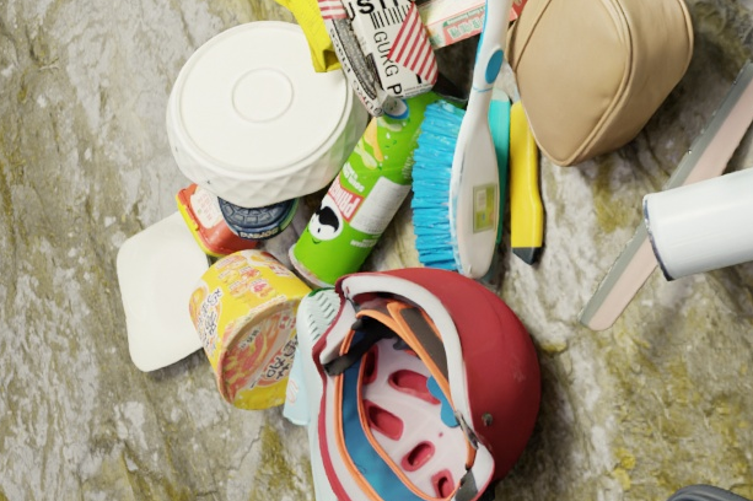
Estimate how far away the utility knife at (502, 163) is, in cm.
104.0
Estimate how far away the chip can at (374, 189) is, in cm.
109.3
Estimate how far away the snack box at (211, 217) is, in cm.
122.2
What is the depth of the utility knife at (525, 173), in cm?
101.8
